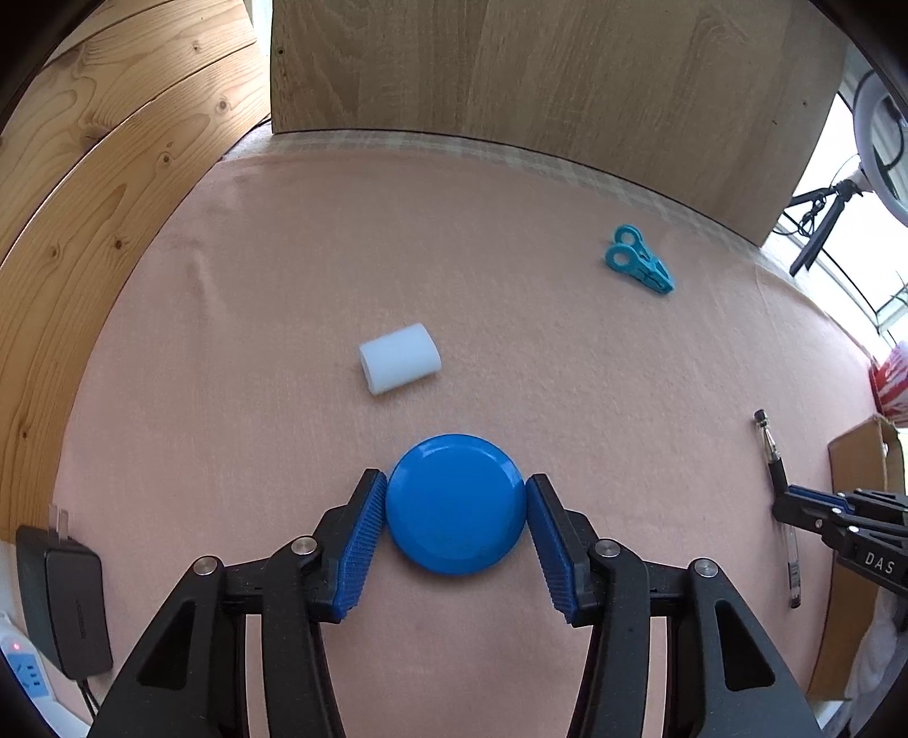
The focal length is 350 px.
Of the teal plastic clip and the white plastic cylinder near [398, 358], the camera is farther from the teal plastic clip.
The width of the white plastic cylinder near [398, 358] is 2.1cm.
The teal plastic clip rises 2.0cm from the table.
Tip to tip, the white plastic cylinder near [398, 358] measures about 3.0cm.
